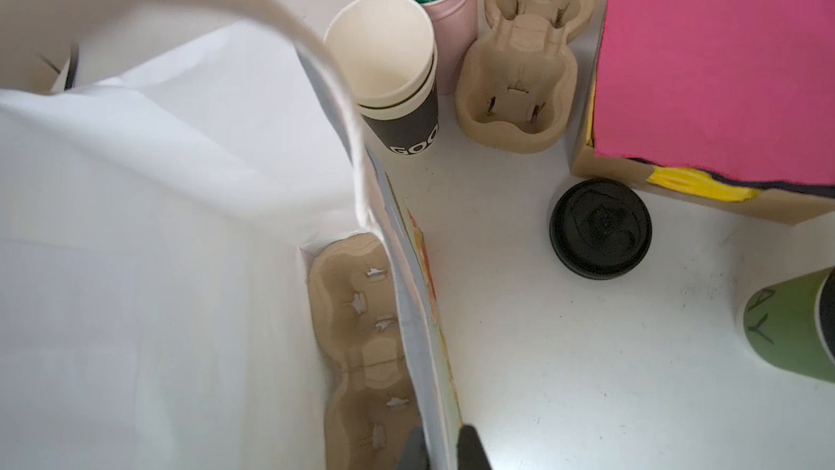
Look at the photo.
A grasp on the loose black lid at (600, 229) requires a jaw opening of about 8.7 centimeters.
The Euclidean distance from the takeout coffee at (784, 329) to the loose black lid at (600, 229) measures 14.0 centimeters.
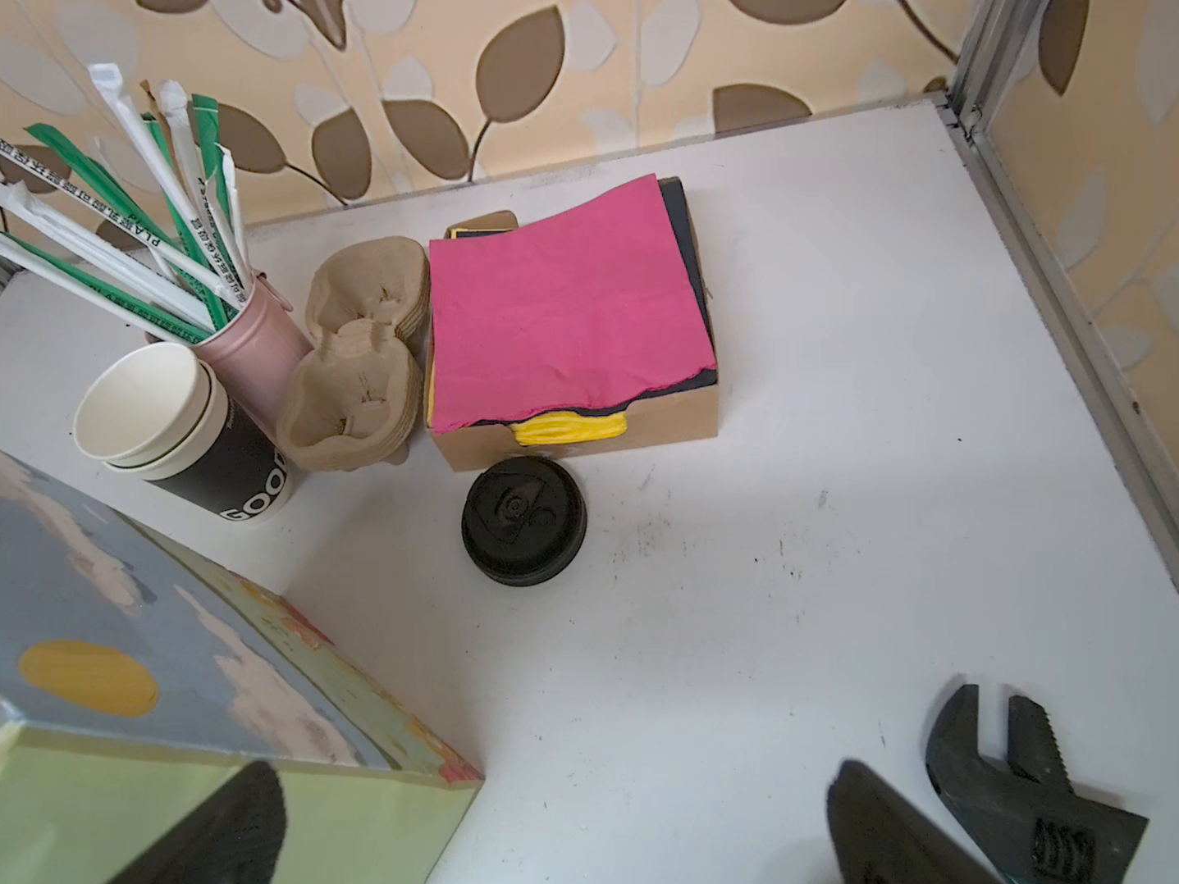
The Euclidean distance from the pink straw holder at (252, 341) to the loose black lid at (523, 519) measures 24.3 centimeters.
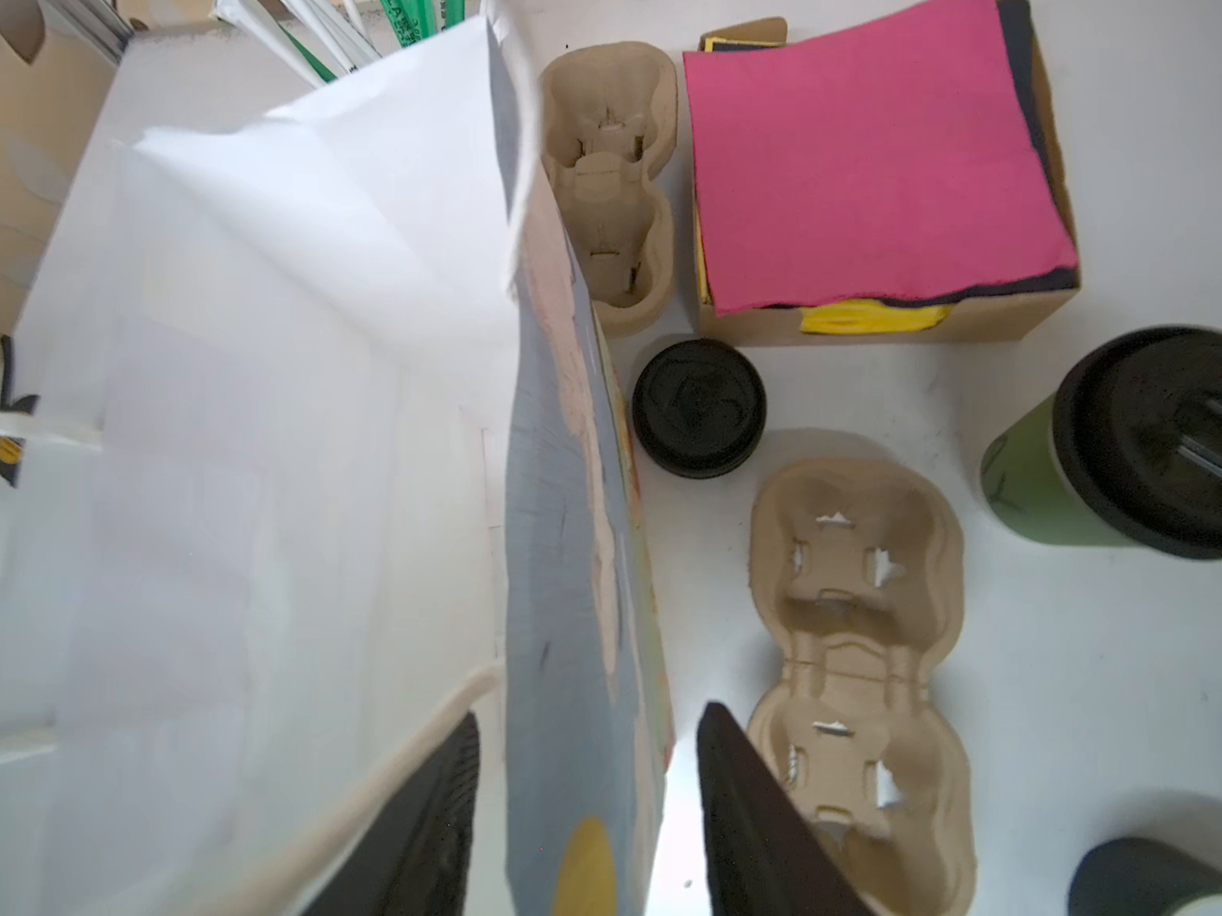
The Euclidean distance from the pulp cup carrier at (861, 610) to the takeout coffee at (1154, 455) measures 15.3 centimeters.
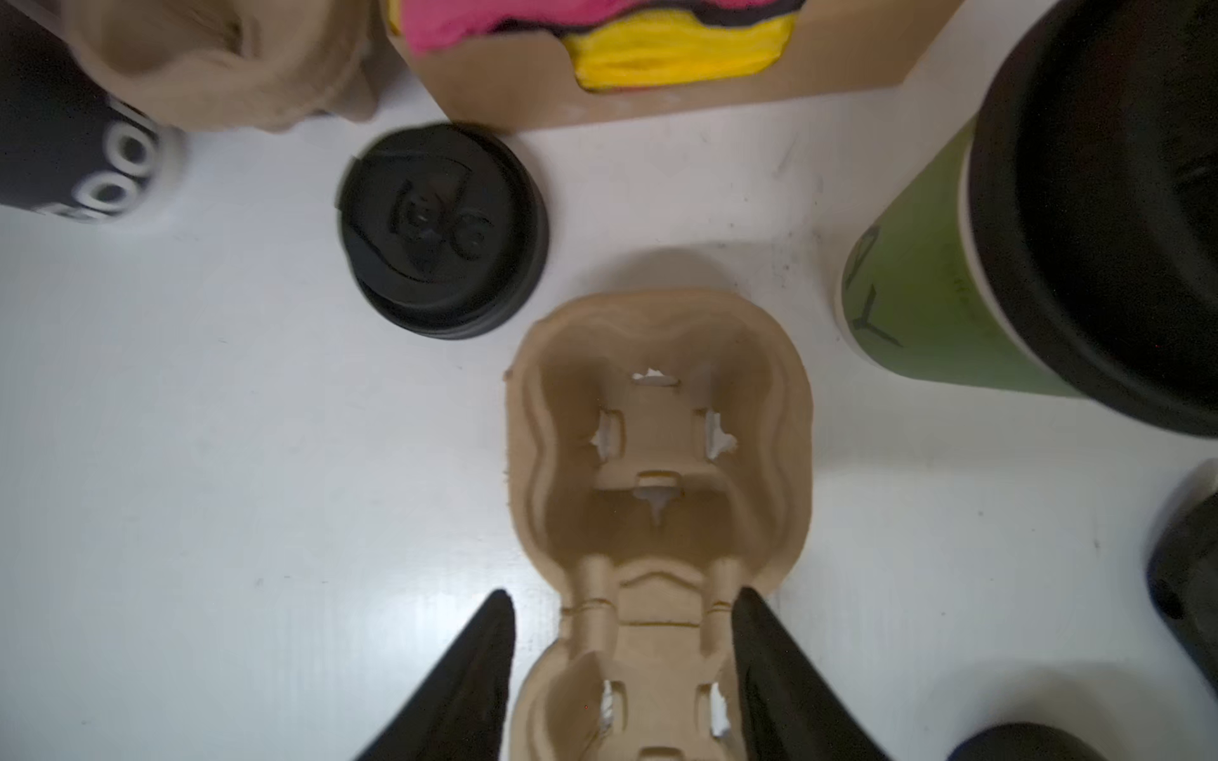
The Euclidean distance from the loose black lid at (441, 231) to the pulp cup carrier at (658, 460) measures 12.9 centimeters.
